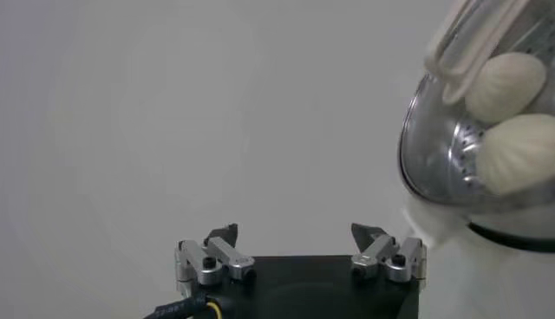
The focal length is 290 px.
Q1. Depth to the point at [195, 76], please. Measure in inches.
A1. approximately 22.1 in

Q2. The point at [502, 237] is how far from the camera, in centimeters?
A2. approximately 24.8 cm

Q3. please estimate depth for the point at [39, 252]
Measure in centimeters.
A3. approximately 66.3 cm

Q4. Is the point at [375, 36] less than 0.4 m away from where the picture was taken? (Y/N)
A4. N

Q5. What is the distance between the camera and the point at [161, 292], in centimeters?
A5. approximately 67.0 cm

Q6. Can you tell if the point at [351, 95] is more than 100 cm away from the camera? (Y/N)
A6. N

